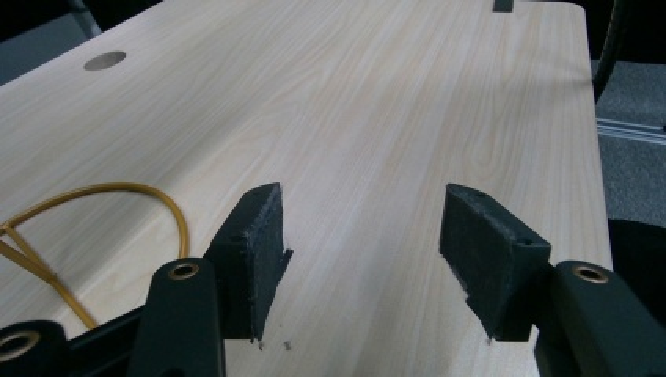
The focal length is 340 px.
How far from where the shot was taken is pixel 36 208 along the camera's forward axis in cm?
24.3

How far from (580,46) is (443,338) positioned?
12.94 inches

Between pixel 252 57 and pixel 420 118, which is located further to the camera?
pixel 252 57

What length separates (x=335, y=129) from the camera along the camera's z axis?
0.276 metres

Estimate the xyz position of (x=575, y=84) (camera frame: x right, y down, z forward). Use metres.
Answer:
(0.207, -0.089, 0.288)

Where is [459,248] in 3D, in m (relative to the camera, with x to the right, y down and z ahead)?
(0.036, 0.017, 0.096)

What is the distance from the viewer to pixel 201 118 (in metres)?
0.305

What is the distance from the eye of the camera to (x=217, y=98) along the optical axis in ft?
1.073

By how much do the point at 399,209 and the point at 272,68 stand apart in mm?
225

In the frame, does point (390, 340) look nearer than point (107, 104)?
Yes

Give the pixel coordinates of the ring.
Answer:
[101, 195]

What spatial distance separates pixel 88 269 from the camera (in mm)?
206

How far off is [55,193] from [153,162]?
0.072 meters

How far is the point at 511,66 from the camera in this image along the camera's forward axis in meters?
0.316

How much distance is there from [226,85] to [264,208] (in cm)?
28.8

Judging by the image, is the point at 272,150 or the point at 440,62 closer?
the point at 272,150

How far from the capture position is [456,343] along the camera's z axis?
159 mm

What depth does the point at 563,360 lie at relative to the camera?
0.064 m
